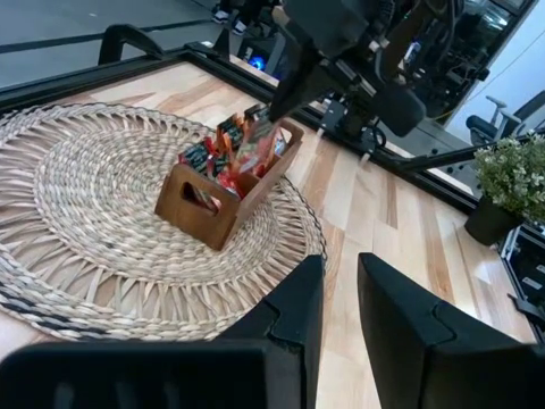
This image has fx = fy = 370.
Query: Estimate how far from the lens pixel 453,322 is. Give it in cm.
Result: 6.2
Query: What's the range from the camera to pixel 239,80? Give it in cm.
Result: 77.5
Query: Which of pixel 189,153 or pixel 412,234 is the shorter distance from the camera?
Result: pixel 189,153
